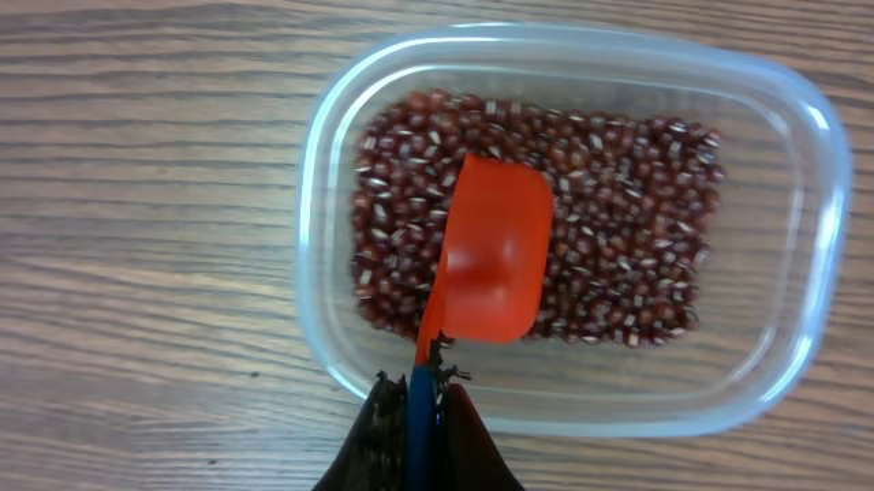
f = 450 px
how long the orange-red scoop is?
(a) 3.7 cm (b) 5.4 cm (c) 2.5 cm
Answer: (b) 5.4 cm
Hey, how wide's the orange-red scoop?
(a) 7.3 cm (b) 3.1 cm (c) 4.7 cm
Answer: (b) 3.1 cm
